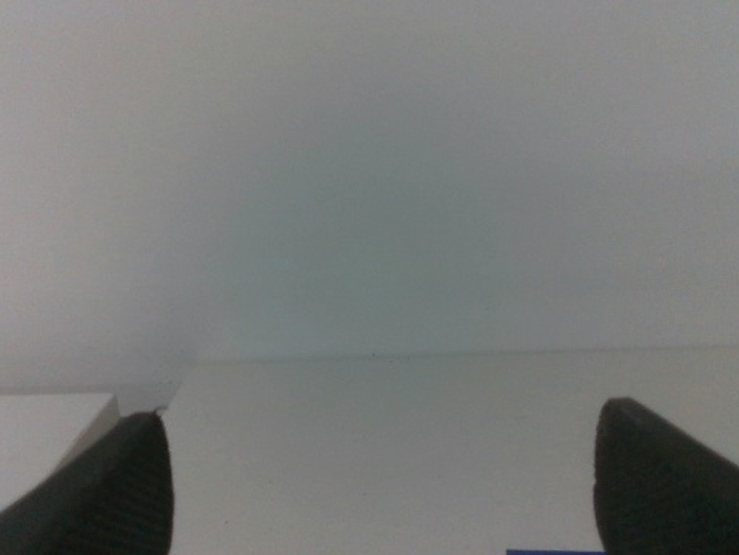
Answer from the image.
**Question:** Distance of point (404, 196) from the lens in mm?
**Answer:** About 605 mm from the camera.

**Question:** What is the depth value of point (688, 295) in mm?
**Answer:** Close to 627 mm.

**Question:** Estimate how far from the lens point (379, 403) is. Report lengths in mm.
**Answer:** It's about 583 mm away.

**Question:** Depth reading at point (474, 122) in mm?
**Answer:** I'd estimate 582 mm.

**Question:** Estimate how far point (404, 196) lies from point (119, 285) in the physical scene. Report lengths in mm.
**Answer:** The distance is about 276 mm.

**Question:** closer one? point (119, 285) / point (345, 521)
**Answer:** Point (345, 521), it seems.

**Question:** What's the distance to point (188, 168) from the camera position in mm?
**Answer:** That's 605 mm.

